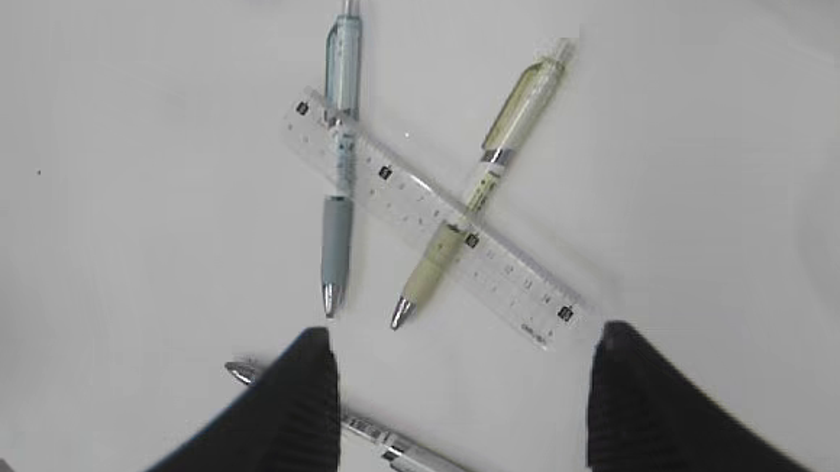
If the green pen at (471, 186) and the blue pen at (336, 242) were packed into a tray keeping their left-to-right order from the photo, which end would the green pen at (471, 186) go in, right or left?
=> right
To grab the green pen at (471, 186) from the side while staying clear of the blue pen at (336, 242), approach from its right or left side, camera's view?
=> right
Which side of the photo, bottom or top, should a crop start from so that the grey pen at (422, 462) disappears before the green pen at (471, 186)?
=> bottom
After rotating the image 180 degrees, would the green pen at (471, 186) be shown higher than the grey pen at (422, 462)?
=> no
